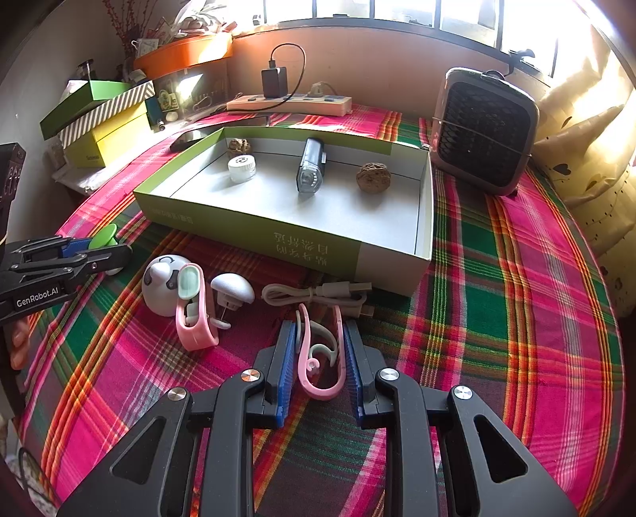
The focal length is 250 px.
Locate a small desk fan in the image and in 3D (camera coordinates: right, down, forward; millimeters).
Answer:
(484, 131), at (172, -139, 177)

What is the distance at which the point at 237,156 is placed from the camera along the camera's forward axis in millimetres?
237

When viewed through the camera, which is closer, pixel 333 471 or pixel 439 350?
pixel 333 471

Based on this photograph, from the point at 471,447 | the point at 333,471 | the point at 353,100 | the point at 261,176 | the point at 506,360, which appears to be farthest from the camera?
the point at 353,100

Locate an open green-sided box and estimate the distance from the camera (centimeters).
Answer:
[247, 234], 15.1 centimeters

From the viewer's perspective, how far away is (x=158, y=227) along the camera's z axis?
19.1 centimetres

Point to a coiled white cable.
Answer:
[315, 295]

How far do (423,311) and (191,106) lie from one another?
659mm

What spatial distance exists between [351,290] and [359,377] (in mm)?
60

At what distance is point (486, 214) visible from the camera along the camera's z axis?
200mm

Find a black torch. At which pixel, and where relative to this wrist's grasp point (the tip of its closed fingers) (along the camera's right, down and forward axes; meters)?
[310,171], offset (-0.006, -0.115, 0.061)

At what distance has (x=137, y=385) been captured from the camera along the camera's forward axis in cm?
10.4

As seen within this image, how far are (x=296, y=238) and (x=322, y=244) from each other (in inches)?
0.59

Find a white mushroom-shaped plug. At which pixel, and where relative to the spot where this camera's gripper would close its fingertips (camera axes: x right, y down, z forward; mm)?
[233, 288], offset (-44, -25, -7)

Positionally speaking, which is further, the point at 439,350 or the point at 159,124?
the point at 159,124

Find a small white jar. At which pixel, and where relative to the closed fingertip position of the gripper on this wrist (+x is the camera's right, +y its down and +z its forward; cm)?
(241, 169), offset (-7.2, -13.0, 8.4)

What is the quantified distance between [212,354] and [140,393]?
5.5cm

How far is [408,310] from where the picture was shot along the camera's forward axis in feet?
0.452

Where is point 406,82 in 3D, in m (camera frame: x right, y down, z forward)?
(0.194, -0.393, 0.387)

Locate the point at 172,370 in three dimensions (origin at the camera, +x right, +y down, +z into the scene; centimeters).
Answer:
(-8.2, 5.9, 11.3)

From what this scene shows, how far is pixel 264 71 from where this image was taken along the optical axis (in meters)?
0.357

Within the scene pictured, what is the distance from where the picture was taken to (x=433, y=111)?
40.6cm

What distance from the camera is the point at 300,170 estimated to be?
0.189m
